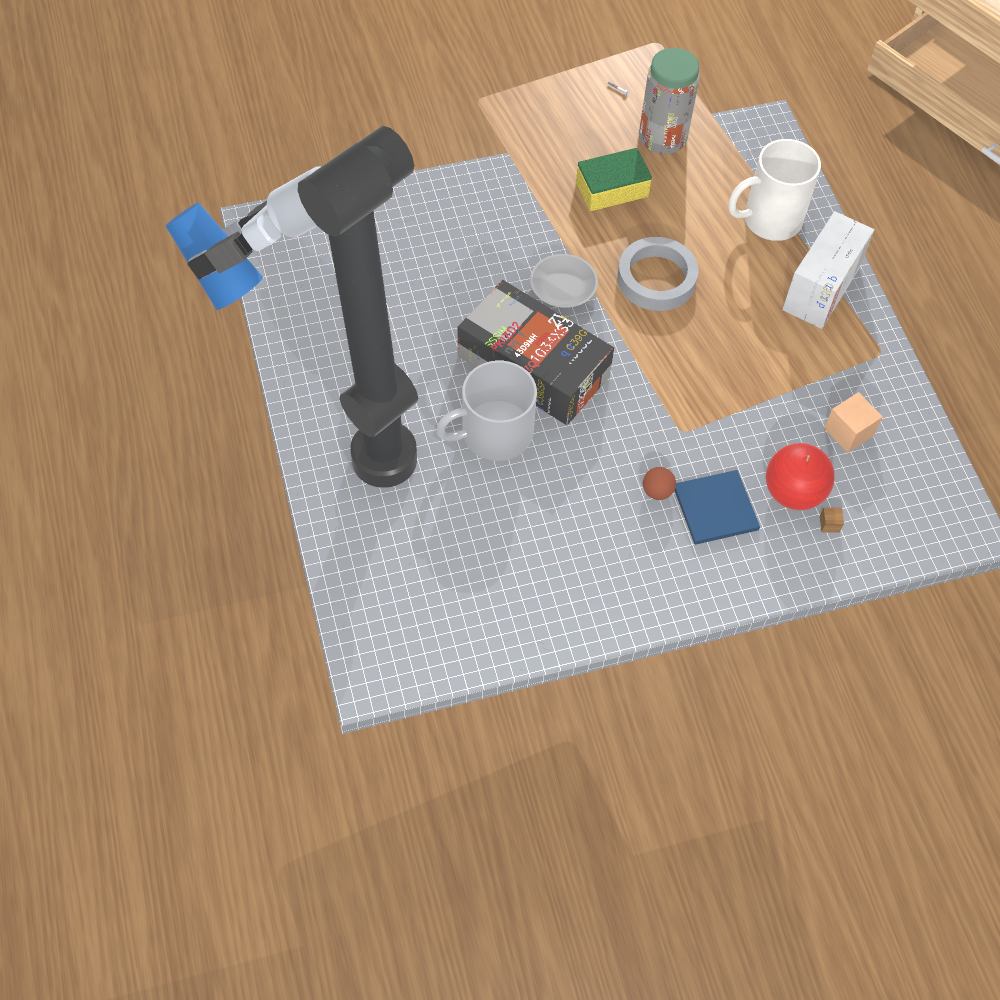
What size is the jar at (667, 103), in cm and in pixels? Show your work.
Real size ≈ 14.4 cm
Edges: (658, 152), (678, 48)
Size in the image = sqrt((678 - 658)^2 + (152 - 48)^2) = 106 px
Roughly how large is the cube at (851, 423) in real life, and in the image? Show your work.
Real size ≈ 6.0 cm
Edges: (835, 439), (871, 405)
Size in the image = sqrt((871 - 835)^2 + (439 - 405)^2) = 50 px
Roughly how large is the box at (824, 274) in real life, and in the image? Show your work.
Real size ≈ 14.0 cm
Edges: (798, 317), (856, 222)
Size in the image = sqrt((856 - 798)^2 + (317 - 222)^2) = 111 px
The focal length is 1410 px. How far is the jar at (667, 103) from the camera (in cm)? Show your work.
Distance from the camera = focal length * real size / size in the image = 1410 * 14.4 / 106 = 191.5 cm
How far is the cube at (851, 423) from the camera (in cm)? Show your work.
Distance from the camera = focal length * real size / size in the image = 1410 * 6.0 / 50 = 169.2 cm
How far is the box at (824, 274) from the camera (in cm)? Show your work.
Distance from the camera = focal length * real size / size in the image = 1410 * 14.0 / 111 = 177.8 cm
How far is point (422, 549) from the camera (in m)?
1.652
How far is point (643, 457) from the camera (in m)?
1.722
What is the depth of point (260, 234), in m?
1.585
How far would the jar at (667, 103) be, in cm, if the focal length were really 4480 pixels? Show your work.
Distance from the camera = focal length * real size / size in the image = 4480 * 14.4 / 106 = 608.6 cm
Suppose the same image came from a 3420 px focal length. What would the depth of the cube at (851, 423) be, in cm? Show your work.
Distance from the camera = focal length * real size / size in the image = 3420 * 6.0 / 50 = 410.4 cm
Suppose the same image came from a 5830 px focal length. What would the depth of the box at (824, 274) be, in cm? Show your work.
Distance from the camera = focal length * real size / size in the image = 5830 * 14.0 / 111 = 735.3 cm
